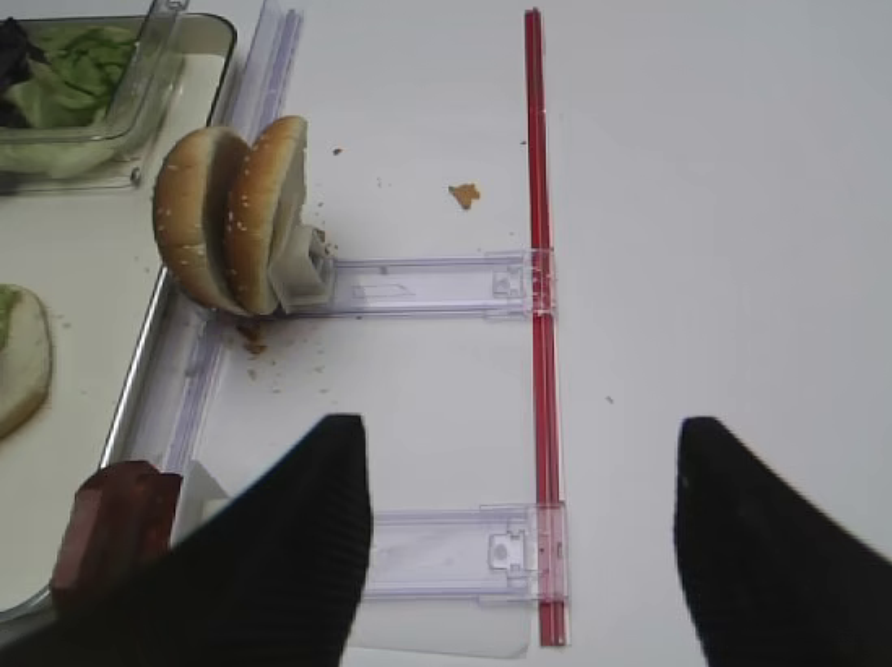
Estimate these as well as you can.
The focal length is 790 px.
With the red strip as the goal, is the required motion of the pale bottom bun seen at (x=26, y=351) to the left or to the right in the image?
A: left B: right
B

hey, in this photo is the tray seen at (x=85, y=253) on the left or right side of the red strip?
A: left B: right
A

What's the horizontal direction, as seen in this image, that the crumb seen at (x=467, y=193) should be moved to line up with the gripper?
A: left B: right
B

